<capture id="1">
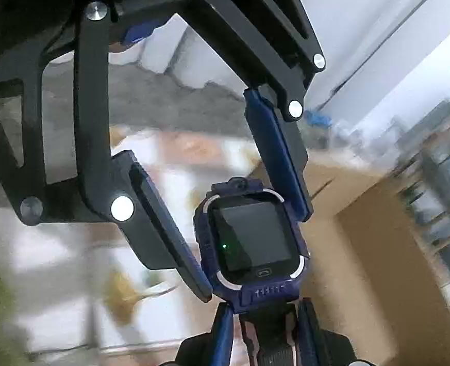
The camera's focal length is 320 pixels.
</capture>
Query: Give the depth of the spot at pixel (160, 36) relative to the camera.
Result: 1.2 m
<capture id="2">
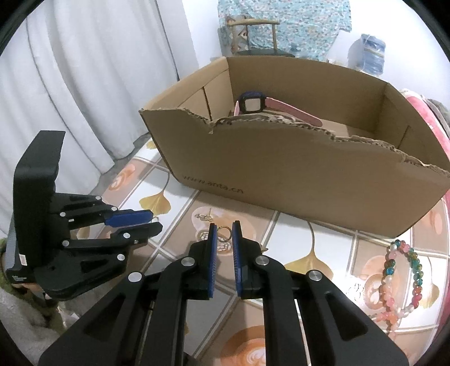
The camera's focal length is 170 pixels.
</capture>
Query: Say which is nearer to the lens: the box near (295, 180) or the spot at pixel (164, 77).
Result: The box near (295, 180)
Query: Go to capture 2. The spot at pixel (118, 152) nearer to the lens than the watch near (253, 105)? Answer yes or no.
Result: No
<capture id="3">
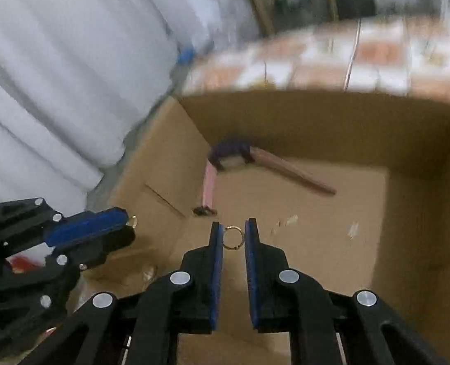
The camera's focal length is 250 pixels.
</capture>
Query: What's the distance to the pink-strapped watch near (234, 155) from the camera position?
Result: 0.3 m
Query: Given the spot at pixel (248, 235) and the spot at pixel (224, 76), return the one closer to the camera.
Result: The spot at pixel (248, 235)
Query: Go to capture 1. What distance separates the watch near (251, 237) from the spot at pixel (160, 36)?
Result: 1.3 m
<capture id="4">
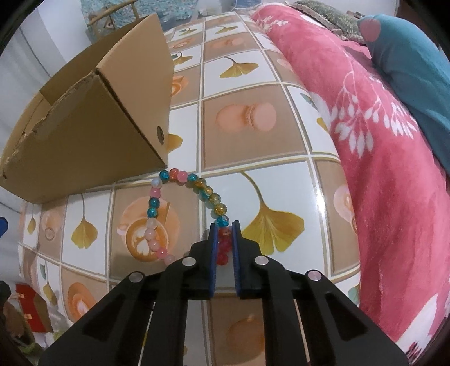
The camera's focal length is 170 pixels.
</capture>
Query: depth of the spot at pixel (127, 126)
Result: 0.1 m
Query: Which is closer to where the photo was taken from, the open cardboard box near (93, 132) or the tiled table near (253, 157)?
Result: The open cardboard box
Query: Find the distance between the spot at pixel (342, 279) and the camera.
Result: 0.1 m
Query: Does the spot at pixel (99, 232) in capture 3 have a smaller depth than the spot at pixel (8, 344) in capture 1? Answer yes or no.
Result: Yes
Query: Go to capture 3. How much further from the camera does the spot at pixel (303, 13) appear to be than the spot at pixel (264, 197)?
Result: 1.0 m
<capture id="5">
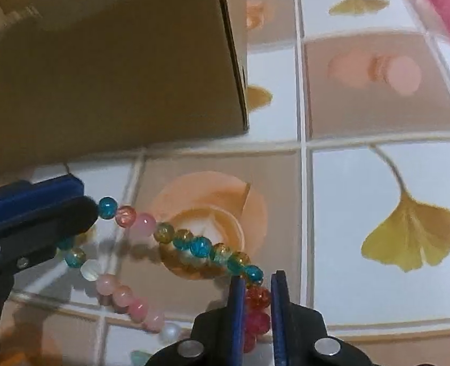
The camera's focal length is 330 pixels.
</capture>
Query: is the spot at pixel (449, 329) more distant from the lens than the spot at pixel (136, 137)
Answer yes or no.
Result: No
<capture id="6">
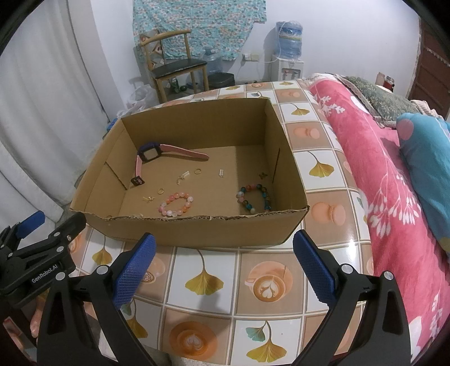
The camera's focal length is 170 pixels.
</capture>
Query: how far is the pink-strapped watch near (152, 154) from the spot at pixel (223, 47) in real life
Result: 1.6 m
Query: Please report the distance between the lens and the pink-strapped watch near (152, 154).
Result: 0.3 m
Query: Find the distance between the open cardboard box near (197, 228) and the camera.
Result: 0.2 m
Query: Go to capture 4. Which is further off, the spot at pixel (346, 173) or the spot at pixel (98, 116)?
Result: The spot at pixel (346, 173)
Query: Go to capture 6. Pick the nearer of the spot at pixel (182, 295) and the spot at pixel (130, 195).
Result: The spot at pixel (182, 295)
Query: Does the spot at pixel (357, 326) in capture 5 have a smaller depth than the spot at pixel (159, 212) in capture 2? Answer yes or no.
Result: Yes
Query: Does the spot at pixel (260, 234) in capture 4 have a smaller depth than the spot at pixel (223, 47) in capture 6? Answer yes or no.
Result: Yes
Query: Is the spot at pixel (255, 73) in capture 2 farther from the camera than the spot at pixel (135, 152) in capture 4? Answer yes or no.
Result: Yes
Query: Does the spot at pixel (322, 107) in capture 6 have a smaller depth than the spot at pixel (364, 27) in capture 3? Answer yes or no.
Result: No
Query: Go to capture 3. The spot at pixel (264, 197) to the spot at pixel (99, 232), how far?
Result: 0.2 m
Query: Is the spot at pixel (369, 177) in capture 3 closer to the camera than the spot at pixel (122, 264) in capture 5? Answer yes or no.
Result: No
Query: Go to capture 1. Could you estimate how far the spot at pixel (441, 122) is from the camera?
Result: 1.6 m
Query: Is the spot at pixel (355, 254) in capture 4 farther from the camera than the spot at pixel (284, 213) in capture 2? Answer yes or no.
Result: No
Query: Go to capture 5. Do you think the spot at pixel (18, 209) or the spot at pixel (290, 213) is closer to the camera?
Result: The spot at pixel (18, 209)
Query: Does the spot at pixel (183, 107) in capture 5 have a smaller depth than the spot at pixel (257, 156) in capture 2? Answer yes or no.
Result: No
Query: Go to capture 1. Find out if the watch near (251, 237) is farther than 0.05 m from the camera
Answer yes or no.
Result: Yes
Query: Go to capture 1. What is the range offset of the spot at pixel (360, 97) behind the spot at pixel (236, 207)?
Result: 1.5 m
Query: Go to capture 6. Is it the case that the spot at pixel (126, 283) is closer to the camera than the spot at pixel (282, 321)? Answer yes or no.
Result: Yes
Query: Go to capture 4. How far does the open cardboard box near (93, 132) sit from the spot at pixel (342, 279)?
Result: 0.2 m
